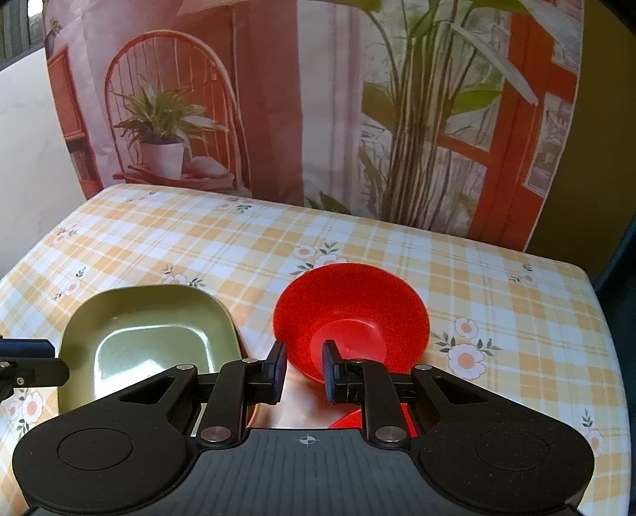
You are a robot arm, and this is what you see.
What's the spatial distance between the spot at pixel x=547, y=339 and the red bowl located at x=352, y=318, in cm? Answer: The real-world distance between the spot at pixel x=547, y=339 and the red bowl located at x=352, y=318 is approximately 23.0 cm.
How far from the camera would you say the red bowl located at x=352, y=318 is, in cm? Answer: From where the picture was taken, the red bowl located at x=352, y=318 is about 27.4 cm away.
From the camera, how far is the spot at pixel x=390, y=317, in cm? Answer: Seen from the camera, the spot at pixel x=390, y=317 lies at a depth of 25.4 cm.
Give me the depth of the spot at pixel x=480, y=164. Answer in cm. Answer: The spot at pixel x=480, y=164 is at a depth of 34.5 cm.
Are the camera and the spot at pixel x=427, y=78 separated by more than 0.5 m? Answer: no
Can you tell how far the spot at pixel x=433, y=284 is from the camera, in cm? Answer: From where the picture was taken, the spot at pixel x=433, y=284 is about 31.4 cm away.
